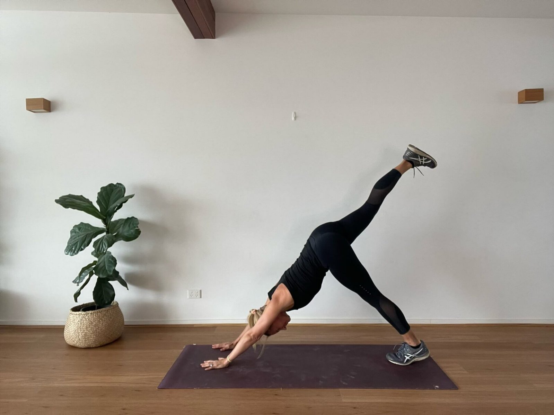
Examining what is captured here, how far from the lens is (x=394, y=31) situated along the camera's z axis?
3.14 metres

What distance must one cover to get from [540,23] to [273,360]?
3.90 meters

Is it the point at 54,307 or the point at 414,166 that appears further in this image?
the point at 54,307

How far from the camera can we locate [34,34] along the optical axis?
310cm

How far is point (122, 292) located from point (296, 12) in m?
3.10

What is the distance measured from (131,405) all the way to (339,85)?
9.69 ft

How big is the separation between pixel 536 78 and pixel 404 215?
1.83 m

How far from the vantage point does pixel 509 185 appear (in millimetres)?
3169

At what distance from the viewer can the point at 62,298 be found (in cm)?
313

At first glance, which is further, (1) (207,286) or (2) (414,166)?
(1) (207,286)

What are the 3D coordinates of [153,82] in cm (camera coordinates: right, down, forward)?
(-116, -117, 312)

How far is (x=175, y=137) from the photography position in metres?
3.13

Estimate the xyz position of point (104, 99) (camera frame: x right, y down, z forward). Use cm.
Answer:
(-163, -101, 312)

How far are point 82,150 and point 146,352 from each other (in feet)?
6.35

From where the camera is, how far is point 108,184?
9.92 ft

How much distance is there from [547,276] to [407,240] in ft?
4.55

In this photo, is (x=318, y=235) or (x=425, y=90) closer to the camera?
(x=318, y=235)

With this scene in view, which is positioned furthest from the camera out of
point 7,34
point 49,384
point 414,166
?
point 7,34

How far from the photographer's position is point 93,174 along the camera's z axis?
3.13 m

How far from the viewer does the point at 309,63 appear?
3.12 m

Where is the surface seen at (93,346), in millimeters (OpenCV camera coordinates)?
(-1466, 1112, 2643)

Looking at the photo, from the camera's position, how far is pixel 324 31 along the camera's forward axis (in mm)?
3132

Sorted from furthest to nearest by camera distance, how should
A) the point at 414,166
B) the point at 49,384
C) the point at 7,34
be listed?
the point at 7,34
the point at 414,166
the point at 49,384
